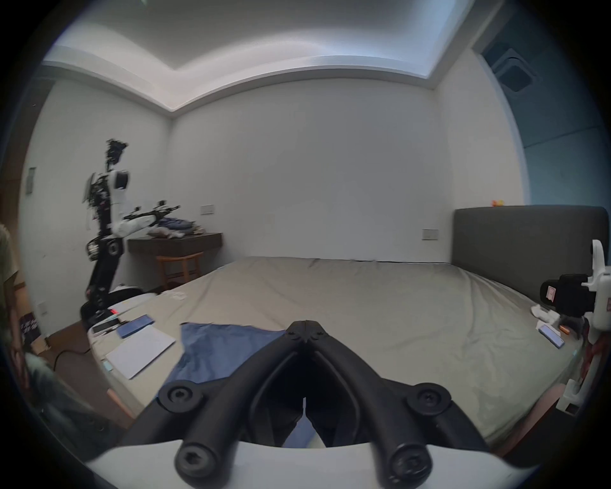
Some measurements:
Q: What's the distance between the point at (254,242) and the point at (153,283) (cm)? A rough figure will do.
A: Roughly 126 centimeters
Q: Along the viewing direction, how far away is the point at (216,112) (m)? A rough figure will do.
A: Roughly 1.54 meters
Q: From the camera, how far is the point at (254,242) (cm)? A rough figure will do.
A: Roughly 167 centimeters
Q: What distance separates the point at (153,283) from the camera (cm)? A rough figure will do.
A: Roughly 147 centimeters
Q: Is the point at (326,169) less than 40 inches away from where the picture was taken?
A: Nope
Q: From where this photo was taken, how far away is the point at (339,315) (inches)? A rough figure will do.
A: Roughly 25 inches
